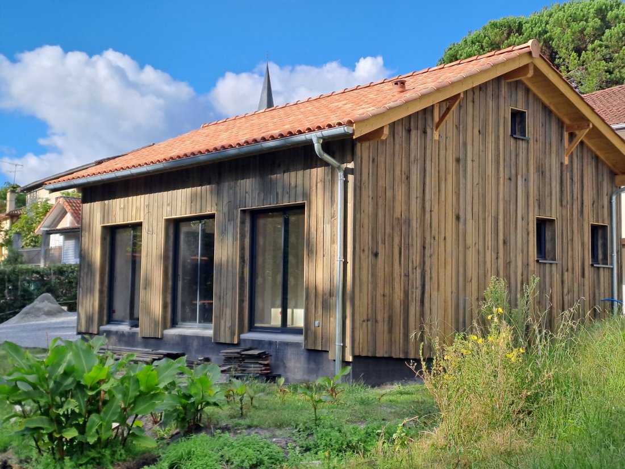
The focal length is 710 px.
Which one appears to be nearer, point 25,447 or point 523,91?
point 25,447

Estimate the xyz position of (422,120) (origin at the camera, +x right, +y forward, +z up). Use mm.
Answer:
(1572, 10211, 1633)

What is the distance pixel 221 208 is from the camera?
11.1 metres

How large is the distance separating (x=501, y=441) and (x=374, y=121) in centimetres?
458

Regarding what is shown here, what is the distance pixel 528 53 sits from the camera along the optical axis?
11.1 meters

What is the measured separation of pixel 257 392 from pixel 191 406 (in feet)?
7.70

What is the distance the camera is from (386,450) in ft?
19.0

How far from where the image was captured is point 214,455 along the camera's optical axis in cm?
571

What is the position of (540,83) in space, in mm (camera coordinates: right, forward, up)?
(3781, 11836, 2495)

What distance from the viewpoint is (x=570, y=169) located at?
12438mm

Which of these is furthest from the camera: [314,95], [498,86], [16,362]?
[314,95]

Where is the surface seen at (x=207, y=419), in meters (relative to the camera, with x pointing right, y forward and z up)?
(-0.98, 6.65, -1.72)

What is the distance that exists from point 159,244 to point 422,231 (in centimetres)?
468

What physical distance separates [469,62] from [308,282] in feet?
15.6

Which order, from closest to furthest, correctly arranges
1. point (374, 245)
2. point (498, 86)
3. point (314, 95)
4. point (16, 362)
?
point (16, 362) < point (374, 245) < point (498, 86) < point (314, 95)

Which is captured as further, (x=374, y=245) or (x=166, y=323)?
(x=166, y=323)

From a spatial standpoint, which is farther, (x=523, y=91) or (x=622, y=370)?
(x=523, y=91)

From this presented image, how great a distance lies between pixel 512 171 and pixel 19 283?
1799 cm

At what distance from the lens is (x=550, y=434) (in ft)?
18.7

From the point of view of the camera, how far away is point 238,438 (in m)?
6.11

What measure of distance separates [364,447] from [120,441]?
2.04 metres

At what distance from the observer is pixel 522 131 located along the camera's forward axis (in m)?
11.8

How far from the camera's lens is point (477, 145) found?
1097 centimetres
